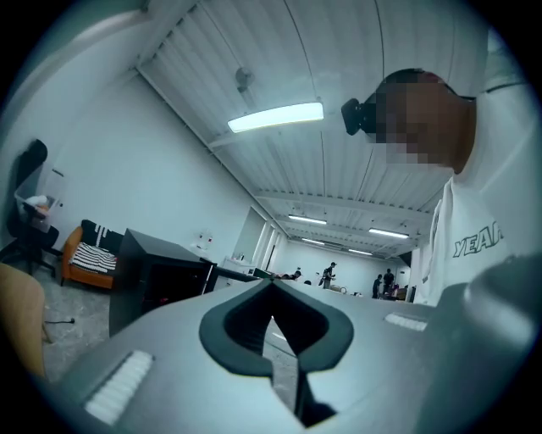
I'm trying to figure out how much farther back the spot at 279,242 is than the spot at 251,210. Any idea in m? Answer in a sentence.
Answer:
In this image, the spot at 279,242 is behind the spot at 251,210 by roughly 1.01 m.
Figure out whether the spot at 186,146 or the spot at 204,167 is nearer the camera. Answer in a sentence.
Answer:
The spot at 204,167 and the spot at 186,146 differ in depth, and the closer of them is the spot at 186,146.
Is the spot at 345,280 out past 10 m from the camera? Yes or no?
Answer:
No
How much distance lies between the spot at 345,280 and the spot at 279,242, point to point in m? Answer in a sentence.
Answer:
The spot at 279,242 lies at a distance from the spot at 345,280 of about 3.31 m.
